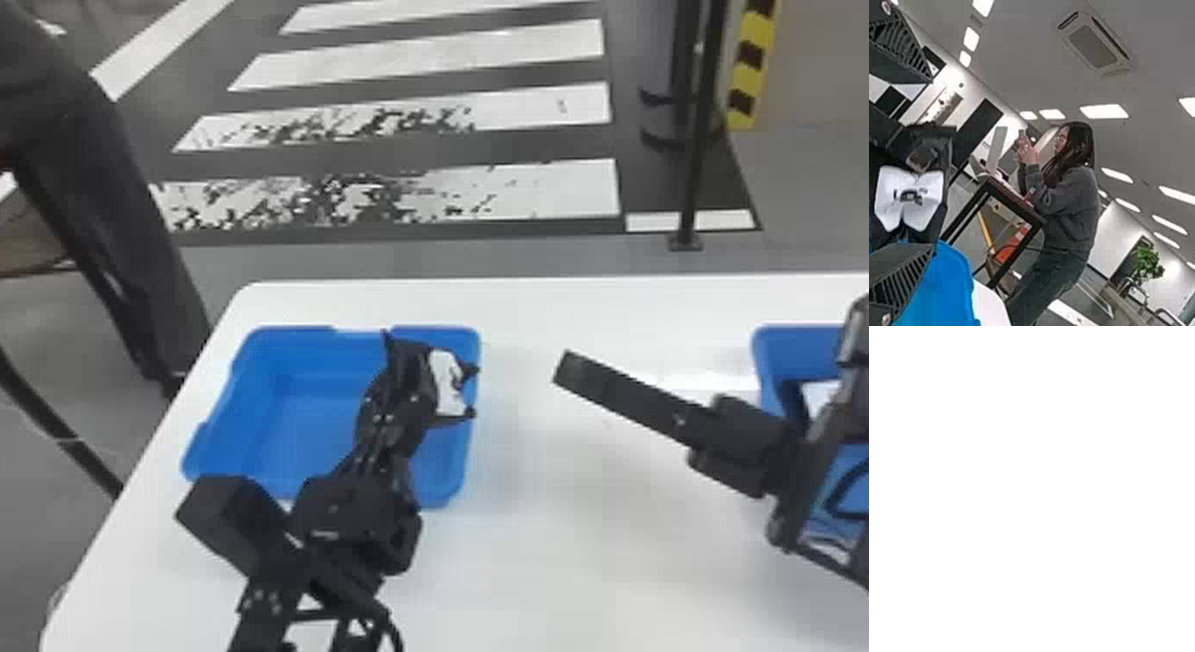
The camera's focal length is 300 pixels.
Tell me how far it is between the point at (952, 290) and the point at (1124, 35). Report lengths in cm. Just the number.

285

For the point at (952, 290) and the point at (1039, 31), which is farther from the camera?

point at (1039, 31)

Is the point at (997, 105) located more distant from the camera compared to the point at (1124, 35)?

yes

